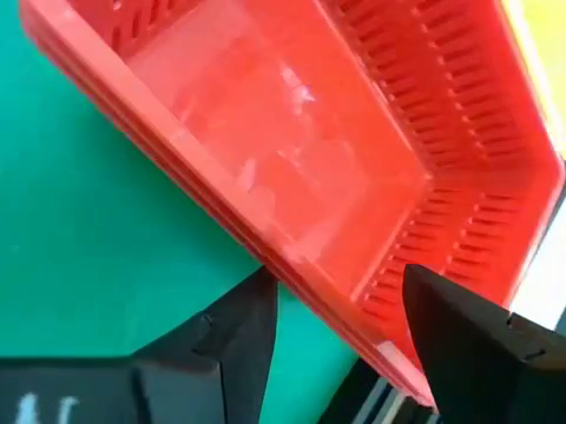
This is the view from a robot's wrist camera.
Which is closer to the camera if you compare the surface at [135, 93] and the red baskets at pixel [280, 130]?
the surface at [135, 93]

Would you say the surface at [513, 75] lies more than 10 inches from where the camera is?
no

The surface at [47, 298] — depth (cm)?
12.8 centimetres

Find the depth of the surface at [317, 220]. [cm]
17.3 centimetres

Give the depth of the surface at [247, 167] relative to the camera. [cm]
15.5 centimetres

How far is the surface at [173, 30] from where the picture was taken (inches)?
5.4 inches

